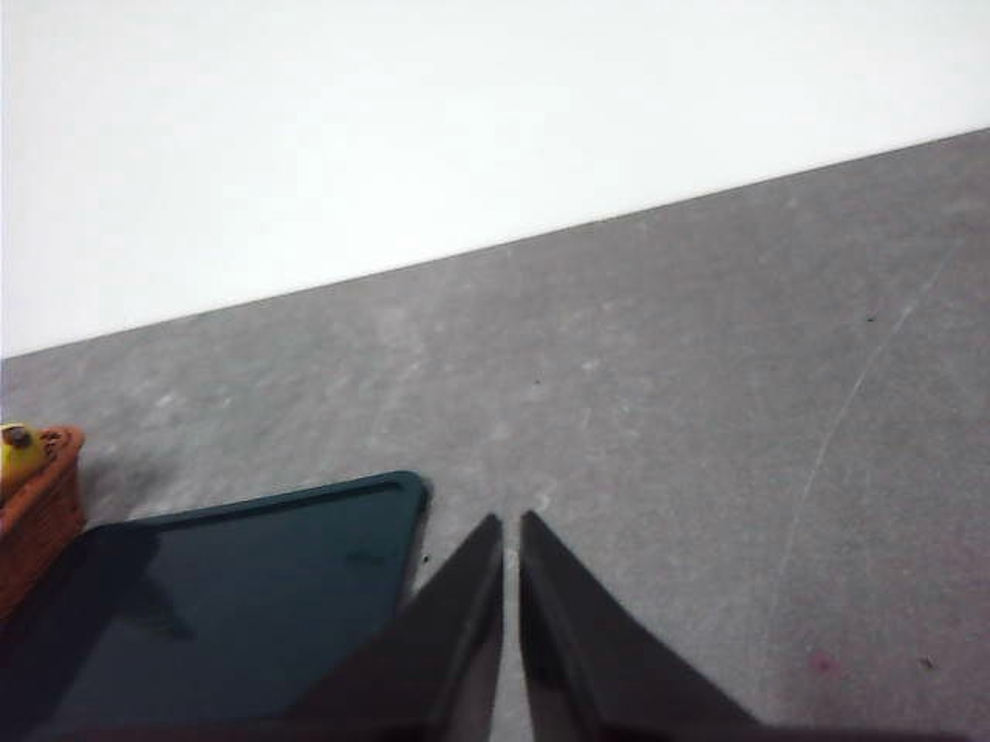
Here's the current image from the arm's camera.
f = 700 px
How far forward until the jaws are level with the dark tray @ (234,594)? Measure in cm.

Approximately 23 centimetres

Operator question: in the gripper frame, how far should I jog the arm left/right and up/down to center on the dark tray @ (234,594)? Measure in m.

0.16 metres left, 0.20 metres down

